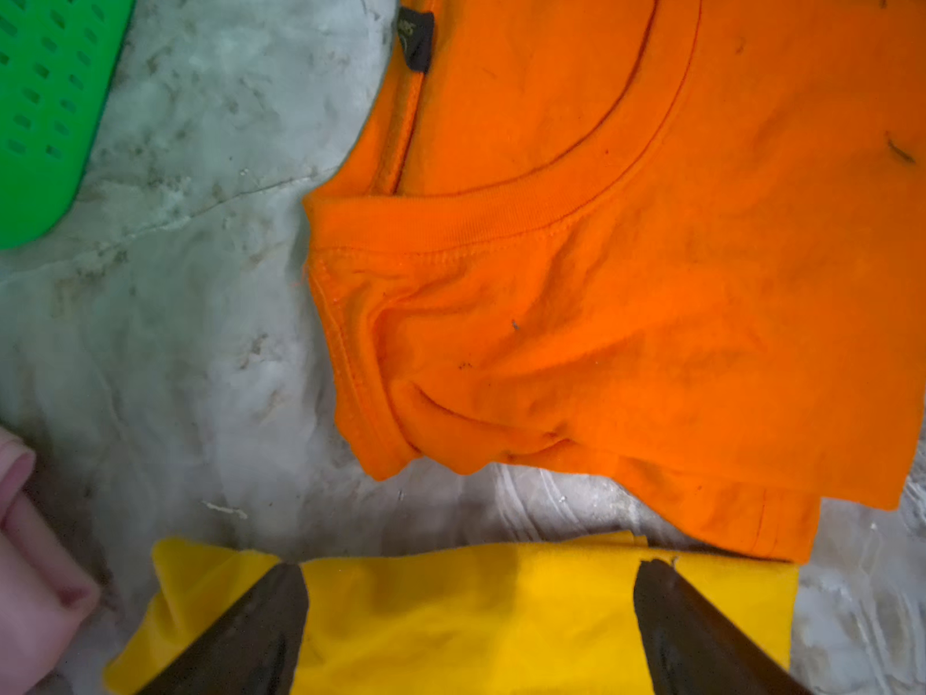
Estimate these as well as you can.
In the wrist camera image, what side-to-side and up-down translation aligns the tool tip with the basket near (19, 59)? Adjust 0.131 m to the left and 0.110 m up.
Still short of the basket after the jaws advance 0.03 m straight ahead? Yes.
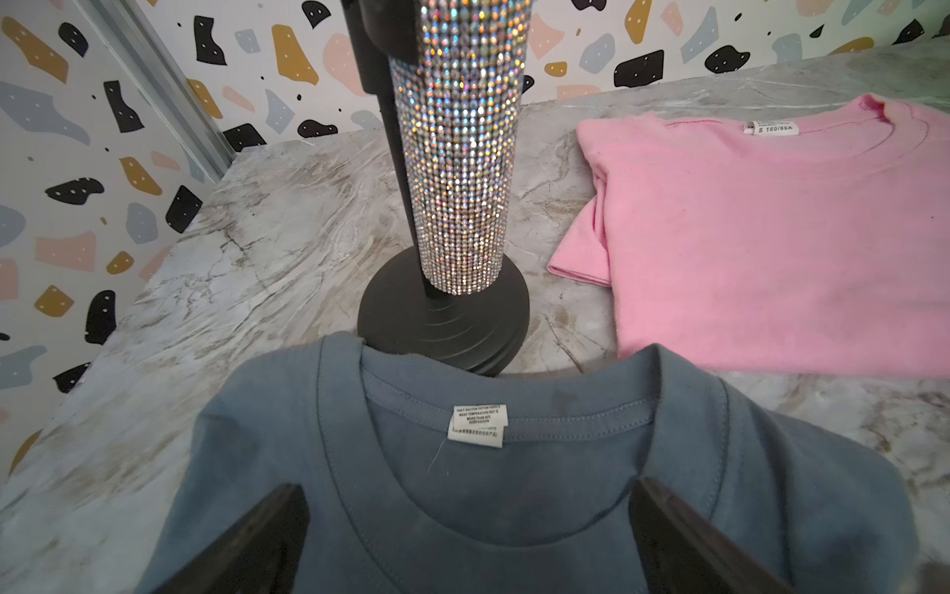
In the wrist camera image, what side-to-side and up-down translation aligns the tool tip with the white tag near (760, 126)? Adjust 0.239 m to the right and 0.088 m up.
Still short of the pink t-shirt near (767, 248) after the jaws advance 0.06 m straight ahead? Yes.
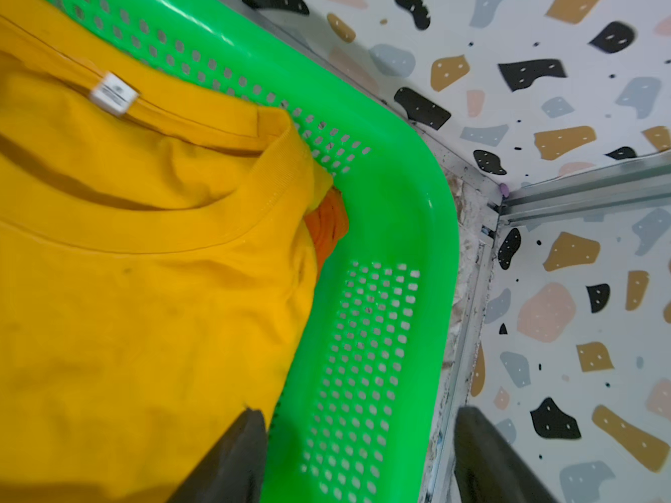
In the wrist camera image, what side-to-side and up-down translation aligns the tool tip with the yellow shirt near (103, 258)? Adjust 0.122 m to the left and 0.008 m up.
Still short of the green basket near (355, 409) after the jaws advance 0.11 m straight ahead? No.
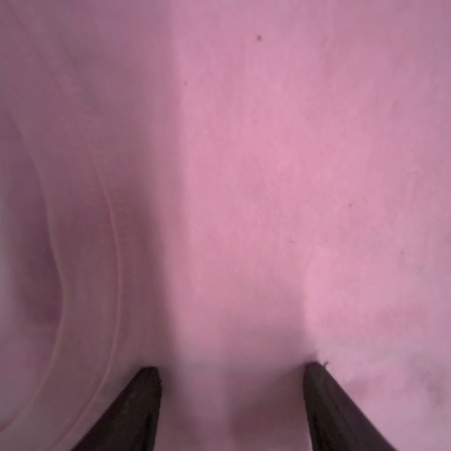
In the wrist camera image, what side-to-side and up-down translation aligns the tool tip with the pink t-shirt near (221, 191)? Adjust 0.004 m to the left and 0.063 m up.
